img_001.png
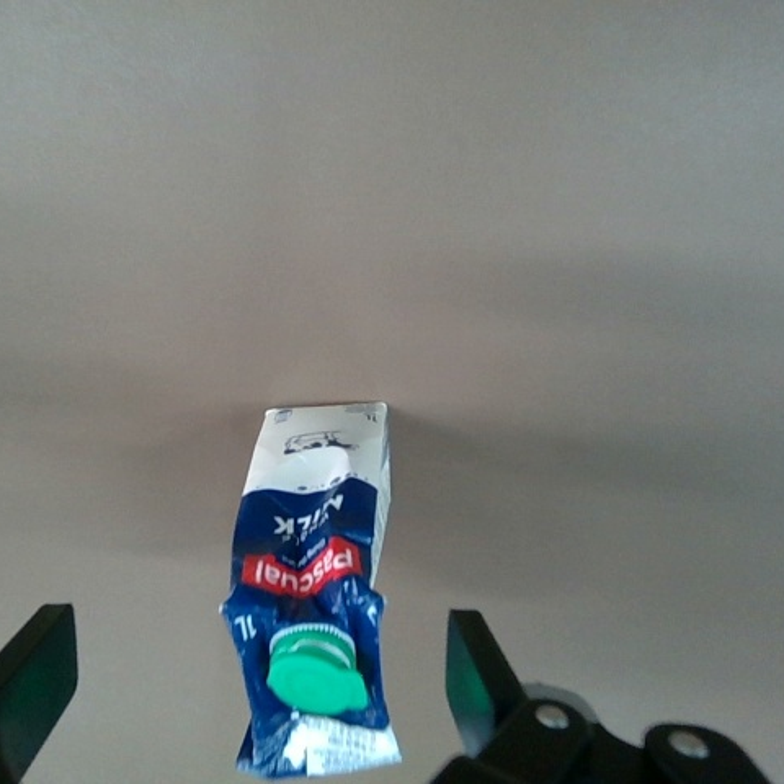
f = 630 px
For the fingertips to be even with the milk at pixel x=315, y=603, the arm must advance 5.9 centimetres.
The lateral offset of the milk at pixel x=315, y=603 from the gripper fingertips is 1.4 centimetres to the right.
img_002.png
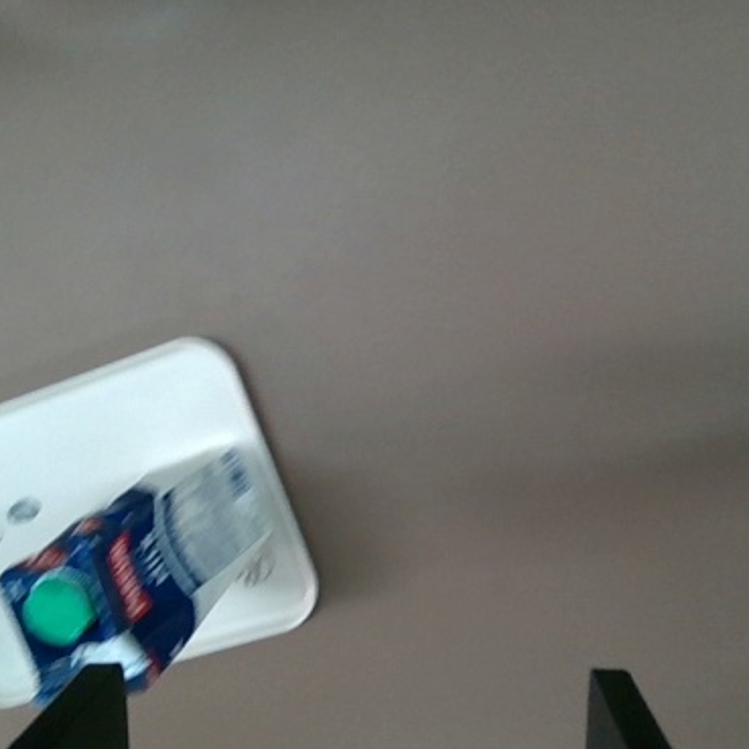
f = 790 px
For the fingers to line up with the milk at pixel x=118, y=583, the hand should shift 13.8 centimetres to the left.
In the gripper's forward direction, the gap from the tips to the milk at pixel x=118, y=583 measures 23.0 centimetres.
